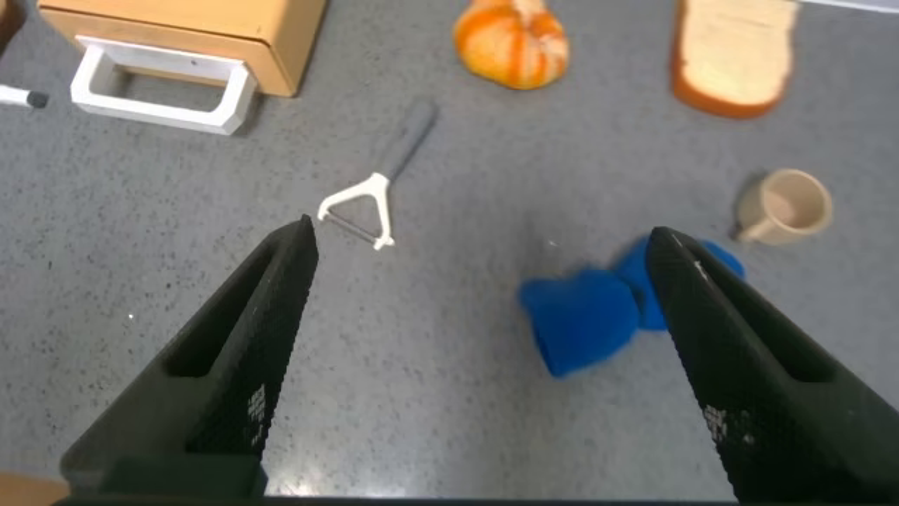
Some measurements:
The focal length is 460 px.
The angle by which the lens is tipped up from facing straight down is 16 degrees.
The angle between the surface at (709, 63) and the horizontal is 1 degree.
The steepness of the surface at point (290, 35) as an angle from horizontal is 90 degrees.
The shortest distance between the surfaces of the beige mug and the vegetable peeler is 27 centimetres.
